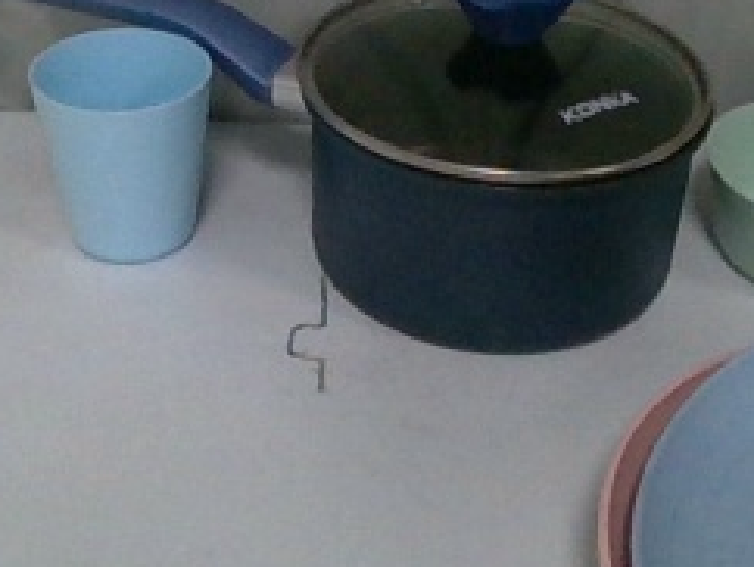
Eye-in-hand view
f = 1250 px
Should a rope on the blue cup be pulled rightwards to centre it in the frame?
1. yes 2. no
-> 1. yes
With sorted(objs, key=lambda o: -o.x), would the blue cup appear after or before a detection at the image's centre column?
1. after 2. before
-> 1. after
